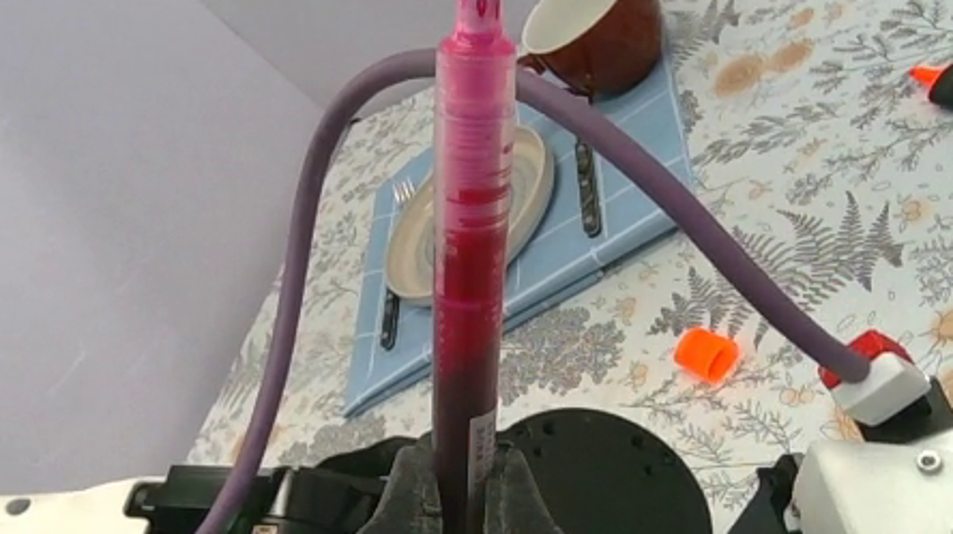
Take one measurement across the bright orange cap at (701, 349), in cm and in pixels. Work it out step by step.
Real size ≈ 3.5 cm
Edges: (681, 338), (733, 368)
Apparent size = √((733 − 681)² + (368 − 338)²) = 60 px
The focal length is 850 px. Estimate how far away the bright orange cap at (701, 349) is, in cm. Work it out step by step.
Distance = focal length × real size ÷ apparent size = 850 × 3.5 ÷ 60 = 49.6 cm
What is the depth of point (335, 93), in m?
1.091
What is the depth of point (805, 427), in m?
0.429
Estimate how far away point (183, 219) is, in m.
0.983
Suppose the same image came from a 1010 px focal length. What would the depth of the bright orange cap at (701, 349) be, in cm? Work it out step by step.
Distance = focal length × real size ÷ apparent size = 1010 × 3.5 ÷ 60 = 58.9 cm
